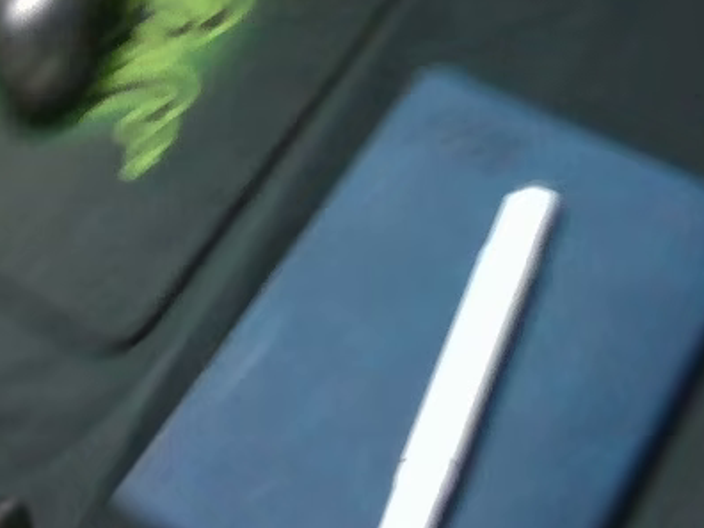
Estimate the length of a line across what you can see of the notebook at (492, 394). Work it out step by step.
Actual size ≈ 15.3 cm
Edge pixels: (278, 267), (633, 477)
Size in pixels = √((633 - 278)² + (477 - 267)²) = 412 px
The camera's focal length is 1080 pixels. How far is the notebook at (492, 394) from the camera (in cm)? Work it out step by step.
Distance from the camera = focal length · actual size / size in pixels = 1080 · 15.3 / 412 = 40.1 cm
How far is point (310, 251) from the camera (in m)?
0.418
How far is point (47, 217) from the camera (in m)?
0.455
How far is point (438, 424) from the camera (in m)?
0.376
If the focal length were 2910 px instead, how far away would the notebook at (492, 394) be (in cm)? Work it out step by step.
Distance from the camera = focal length · actual size / size in pixels = 2910 · 15.3 / 412 = 108.1 cm
